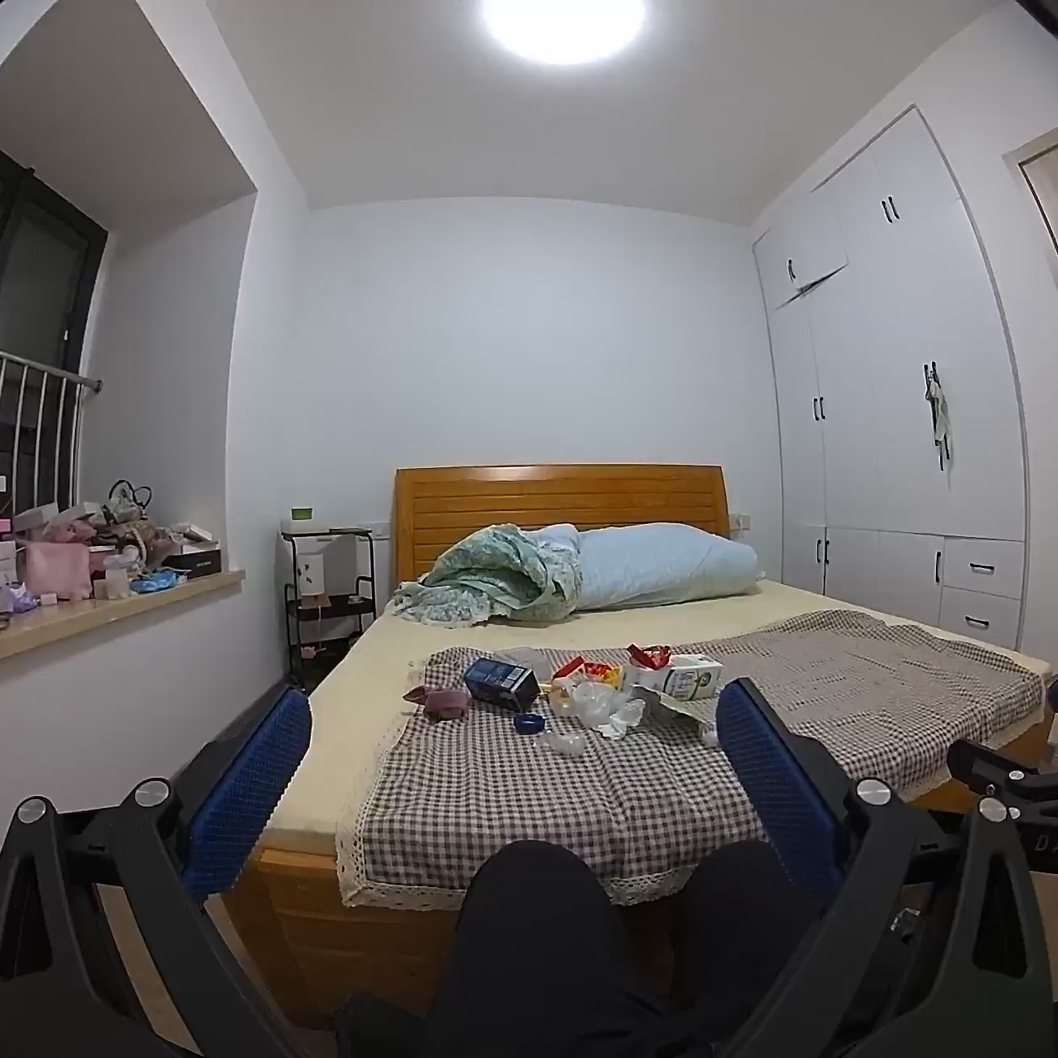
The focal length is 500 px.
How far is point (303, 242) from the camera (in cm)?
234.4
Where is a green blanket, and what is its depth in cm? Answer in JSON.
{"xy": [506, 570], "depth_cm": 165.4}
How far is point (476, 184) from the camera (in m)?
2.380
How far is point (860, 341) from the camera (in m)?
1.802
